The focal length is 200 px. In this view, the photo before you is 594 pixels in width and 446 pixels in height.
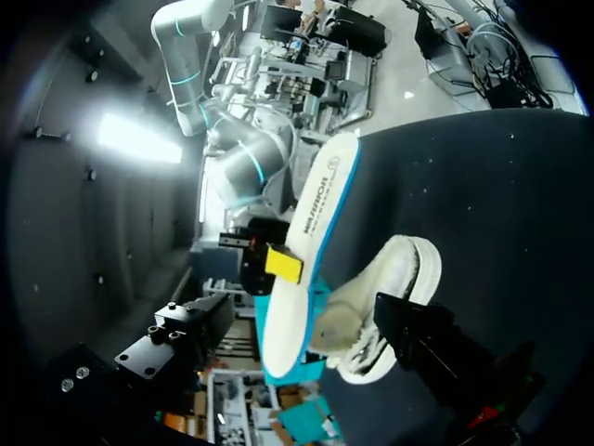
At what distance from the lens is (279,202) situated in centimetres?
136.1

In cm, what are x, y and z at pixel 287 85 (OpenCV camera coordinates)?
(-27.2, -262.8, 291.0)

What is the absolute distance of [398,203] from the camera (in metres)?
0.274

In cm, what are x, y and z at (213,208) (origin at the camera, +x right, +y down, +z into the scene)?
(-228.0, -50.2, 471.5)

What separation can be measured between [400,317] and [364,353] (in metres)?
0.174

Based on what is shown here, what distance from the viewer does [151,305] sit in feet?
8.802

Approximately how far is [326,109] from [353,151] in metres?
2.878

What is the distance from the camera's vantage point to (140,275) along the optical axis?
2.670 meters

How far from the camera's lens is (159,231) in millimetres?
3376

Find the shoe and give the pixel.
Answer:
(380, 289)

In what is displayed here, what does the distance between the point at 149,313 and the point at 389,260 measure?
396.6cm

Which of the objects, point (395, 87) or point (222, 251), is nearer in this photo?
point (395, 87)

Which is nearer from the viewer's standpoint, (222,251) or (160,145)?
(222,251)

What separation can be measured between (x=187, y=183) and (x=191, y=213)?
34.74 inches

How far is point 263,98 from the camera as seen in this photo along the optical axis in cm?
294.0

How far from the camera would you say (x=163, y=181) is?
324.1 centimetres

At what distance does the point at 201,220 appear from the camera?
186.30 inches

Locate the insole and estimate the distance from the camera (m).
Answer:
(316, 232), 0.156 m

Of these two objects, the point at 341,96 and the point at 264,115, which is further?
the point at 264,115
